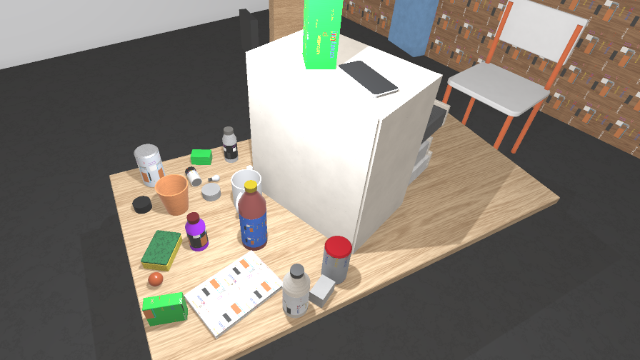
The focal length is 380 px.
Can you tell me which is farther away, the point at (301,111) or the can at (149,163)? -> The can at (149,163).
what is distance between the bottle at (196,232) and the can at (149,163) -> 29.2cm.
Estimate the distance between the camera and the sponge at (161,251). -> 97.1cm.
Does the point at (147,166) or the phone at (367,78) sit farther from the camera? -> The point at (147,166).
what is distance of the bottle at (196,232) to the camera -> 96.5cm.
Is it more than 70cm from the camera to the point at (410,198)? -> Yes.
